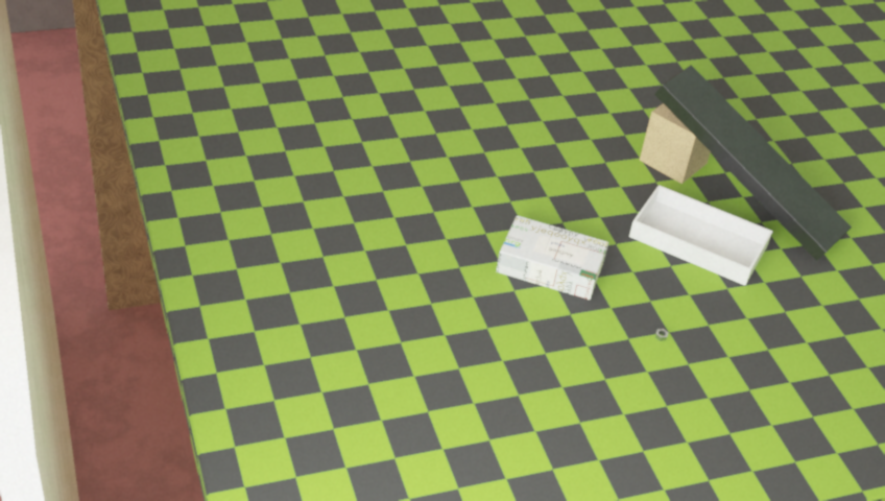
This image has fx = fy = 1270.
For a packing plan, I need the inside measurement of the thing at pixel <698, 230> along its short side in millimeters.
61 mm

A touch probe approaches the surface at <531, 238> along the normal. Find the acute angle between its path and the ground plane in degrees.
90°

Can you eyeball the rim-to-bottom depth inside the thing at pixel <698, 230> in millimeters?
18 mm

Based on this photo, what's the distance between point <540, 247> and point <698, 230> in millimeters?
175 mm

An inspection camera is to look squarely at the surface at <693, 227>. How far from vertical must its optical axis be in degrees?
0°

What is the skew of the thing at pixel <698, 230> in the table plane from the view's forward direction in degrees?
66°

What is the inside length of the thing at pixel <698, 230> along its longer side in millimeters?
112 mm

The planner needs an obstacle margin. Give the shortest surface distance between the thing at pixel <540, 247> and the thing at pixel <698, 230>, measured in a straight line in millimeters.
48 mm

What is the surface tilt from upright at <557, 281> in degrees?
0°

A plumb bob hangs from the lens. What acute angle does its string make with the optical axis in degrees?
48°

